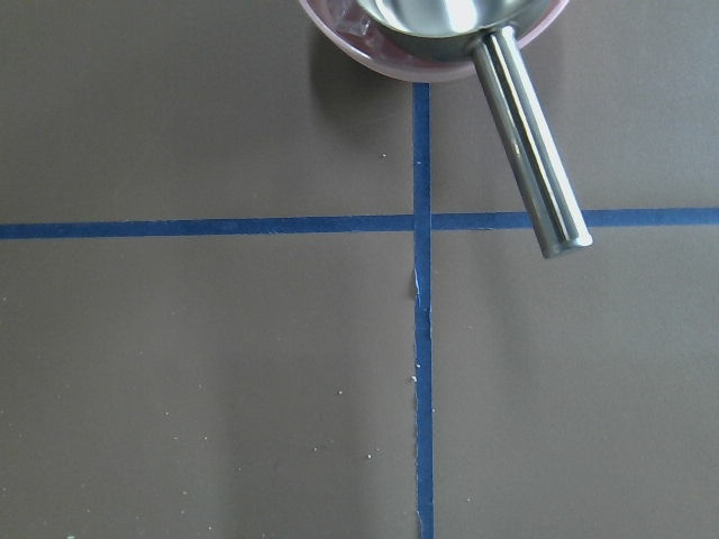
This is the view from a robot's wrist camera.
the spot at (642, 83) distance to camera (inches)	11.9
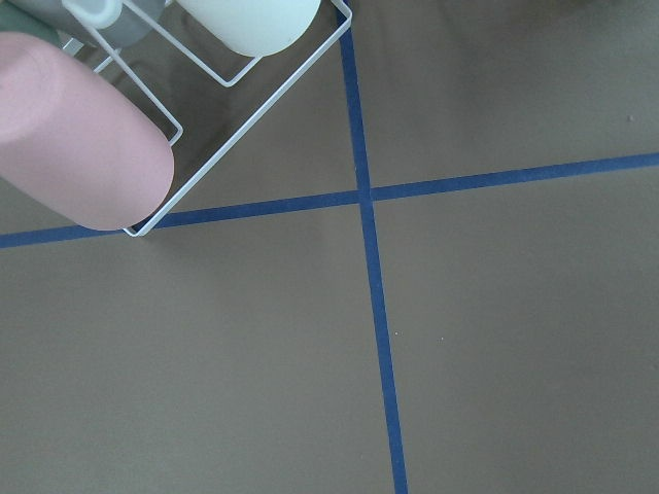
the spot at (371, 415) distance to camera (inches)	14.4
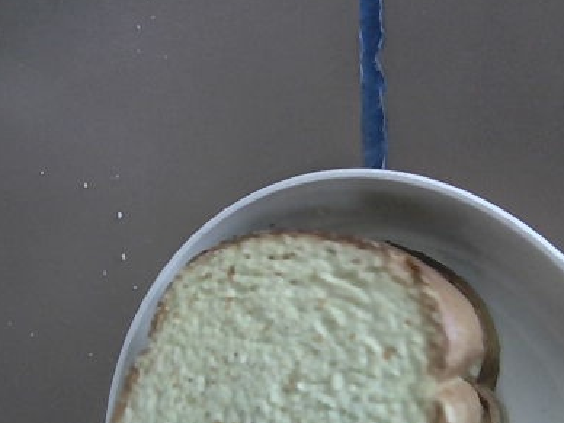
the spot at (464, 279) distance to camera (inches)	8.2
